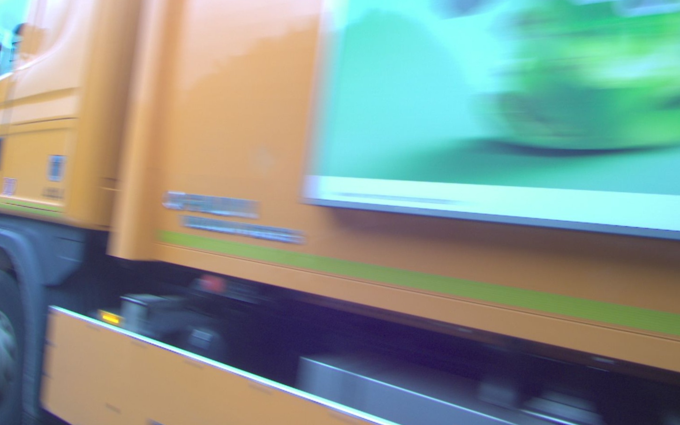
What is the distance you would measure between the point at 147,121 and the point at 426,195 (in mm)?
1452

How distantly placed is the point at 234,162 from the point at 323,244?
481mm

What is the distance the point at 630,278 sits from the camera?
3.34 feet

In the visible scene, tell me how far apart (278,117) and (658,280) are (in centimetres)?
125

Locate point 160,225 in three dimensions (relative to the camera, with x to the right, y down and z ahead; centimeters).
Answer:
(-86, 6, 222)

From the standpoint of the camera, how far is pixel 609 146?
40.6 inches

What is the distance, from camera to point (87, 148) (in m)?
2.31

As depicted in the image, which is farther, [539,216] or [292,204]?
[292,204]

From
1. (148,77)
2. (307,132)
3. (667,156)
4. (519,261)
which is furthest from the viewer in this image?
(148,77)

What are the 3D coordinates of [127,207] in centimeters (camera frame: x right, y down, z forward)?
(-99, -2, 216)

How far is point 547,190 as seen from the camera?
3.84ft

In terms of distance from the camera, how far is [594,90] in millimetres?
1212

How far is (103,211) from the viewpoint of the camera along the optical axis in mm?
1896

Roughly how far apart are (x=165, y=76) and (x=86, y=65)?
1.69ft

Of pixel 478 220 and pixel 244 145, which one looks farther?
pixel 244 145

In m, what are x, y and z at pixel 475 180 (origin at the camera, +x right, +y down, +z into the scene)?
(0.39, -0.09, 1.35)

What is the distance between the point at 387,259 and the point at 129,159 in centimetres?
135

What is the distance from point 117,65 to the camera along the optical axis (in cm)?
224

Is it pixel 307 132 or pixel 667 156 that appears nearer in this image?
pixel 667 156

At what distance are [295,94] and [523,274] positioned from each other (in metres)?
0.90

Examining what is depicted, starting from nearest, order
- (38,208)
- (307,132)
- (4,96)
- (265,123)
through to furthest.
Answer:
(307,132) < (265,123) < (38,208) < (4,96)

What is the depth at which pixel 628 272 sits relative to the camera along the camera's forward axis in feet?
3.39

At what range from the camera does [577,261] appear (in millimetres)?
1070
